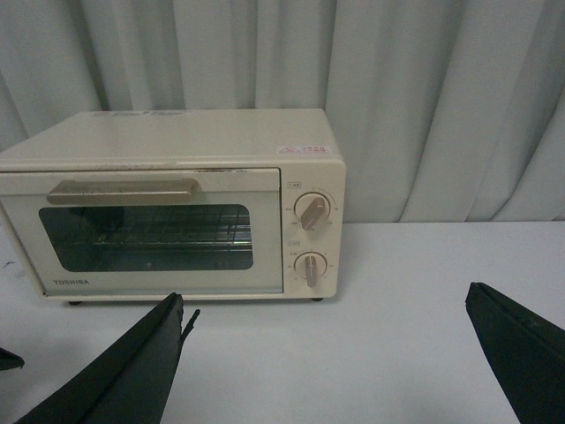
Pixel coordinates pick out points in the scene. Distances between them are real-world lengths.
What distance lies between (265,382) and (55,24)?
50.3cm

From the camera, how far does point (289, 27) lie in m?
0.446

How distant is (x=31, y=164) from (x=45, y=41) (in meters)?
0.223

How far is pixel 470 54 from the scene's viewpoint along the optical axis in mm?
441

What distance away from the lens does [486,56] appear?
0.440 m

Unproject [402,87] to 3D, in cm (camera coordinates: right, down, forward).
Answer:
(16.6, -17.9, 48.8)

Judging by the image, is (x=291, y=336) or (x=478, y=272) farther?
(x=478, y=272)

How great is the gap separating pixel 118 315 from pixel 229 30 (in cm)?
38.5

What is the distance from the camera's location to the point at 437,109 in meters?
0.490

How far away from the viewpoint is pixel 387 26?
442mm

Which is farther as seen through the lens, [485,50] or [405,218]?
[405,218]

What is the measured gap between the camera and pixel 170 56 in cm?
47.7

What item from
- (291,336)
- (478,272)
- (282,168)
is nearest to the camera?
(282,168)

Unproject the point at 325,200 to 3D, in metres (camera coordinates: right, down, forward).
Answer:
(0.042, -0.015, 0.353)

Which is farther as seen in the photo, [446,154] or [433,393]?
[446,154]

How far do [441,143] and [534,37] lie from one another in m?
0.165

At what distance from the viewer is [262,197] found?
0.353 metres

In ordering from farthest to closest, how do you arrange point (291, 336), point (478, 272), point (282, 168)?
1. point (478, 272)
2. point (291, 336)
3. point (282, 168)

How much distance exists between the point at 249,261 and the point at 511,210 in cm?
48.4

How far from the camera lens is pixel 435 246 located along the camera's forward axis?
56.1cm

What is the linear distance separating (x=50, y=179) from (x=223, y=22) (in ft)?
0.902

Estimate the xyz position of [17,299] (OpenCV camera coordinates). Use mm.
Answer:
(-351, 109, 460)

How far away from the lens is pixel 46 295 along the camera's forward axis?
41.7cm
